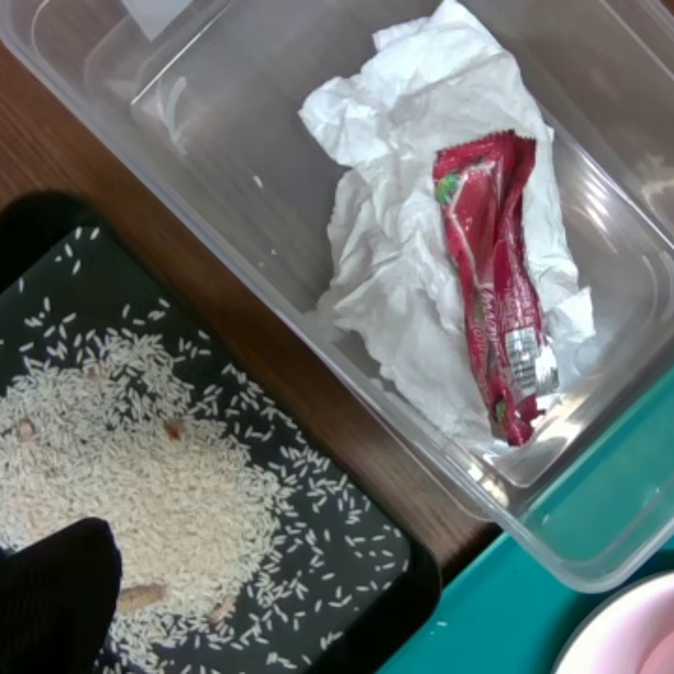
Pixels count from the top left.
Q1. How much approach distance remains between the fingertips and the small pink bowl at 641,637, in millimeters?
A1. Close to 156 mm.

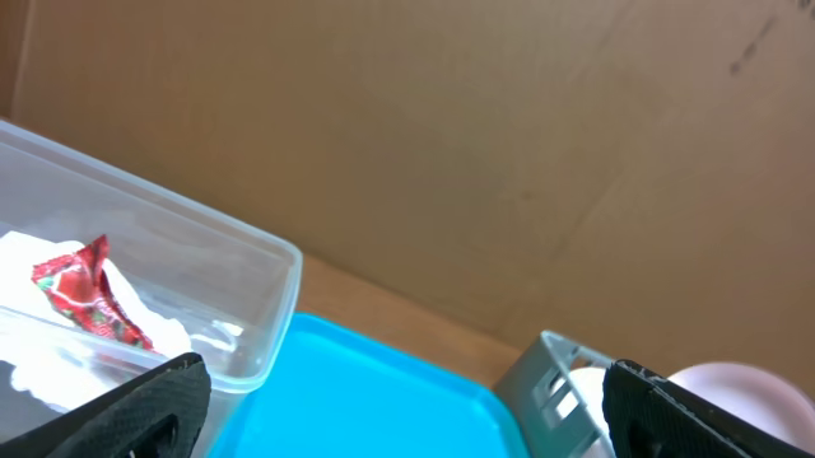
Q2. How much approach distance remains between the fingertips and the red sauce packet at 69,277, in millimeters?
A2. Close to 174 mm.

